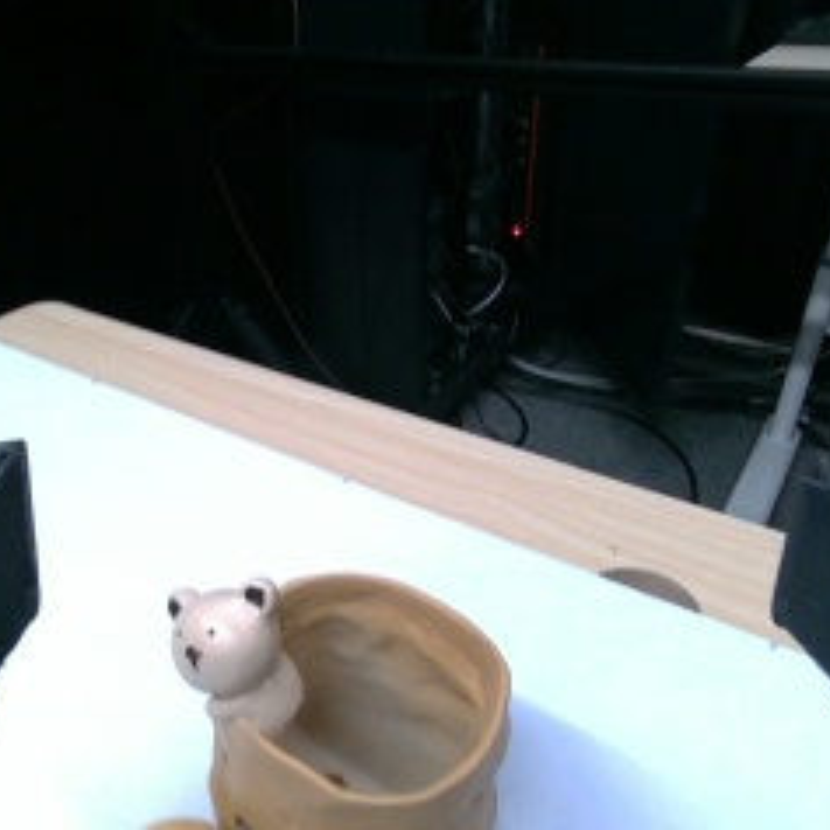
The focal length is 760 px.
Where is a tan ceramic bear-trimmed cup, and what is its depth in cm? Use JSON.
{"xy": [358, 726], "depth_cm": 25.3}
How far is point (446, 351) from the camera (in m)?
1.55
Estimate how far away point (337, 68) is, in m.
1.10
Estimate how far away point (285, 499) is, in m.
0.38
